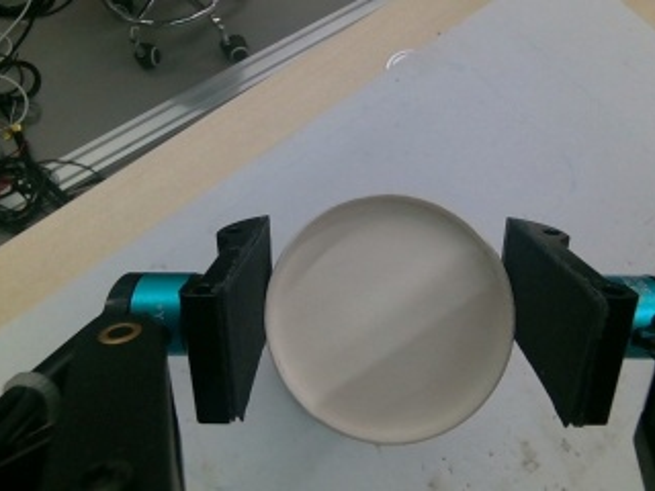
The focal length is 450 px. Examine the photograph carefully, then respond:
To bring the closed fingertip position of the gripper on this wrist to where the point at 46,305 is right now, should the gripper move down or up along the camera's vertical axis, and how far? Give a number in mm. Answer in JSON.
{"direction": "down", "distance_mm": 40}

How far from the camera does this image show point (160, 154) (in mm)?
420

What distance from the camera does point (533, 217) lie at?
38.3 centimetres

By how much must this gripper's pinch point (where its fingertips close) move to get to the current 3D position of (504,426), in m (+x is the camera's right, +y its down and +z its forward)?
(0.120, 0.131, 0.219)

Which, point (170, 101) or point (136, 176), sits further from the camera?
point (170, 101)

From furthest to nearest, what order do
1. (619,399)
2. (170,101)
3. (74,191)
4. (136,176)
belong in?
(170,101) > (74,191) > (136,176) > (619,399)

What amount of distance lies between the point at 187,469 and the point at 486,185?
0.33 m

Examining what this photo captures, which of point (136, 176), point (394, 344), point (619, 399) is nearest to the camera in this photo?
point (394, 344)

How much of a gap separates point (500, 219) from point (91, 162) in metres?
1.04

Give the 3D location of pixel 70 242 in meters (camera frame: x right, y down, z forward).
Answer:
(-0.221, -0.003, 0.392)

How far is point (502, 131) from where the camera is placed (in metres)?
0.41

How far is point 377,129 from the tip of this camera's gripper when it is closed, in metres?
0.32

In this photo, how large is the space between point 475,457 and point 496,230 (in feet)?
0.60

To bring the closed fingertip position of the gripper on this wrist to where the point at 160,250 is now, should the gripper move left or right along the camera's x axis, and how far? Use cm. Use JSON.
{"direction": "left", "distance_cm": 15.1}

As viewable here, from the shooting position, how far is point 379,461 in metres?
0.32

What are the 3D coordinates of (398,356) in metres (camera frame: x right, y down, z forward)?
(0.014, 0.022, 0.086)

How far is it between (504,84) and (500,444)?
32.6 cm

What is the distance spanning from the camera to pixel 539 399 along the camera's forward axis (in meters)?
0.34

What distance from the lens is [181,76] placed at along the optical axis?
1196 millimetres

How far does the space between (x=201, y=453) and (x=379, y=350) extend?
0.29 meters

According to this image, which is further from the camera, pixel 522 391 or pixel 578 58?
pixel 578 58

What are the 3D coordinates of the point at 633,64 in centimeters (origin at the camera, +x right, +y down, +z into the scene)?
(31.3, -18.5, 43.5)

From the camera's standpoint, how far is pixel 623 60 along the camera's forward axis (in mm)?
436

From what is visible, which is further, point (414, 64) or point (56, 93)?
point (56, 93)

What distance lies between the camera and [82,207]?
1.321 ft

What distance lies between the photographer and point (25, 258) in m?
0.39

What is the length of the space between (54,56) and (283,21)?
0.62 metres
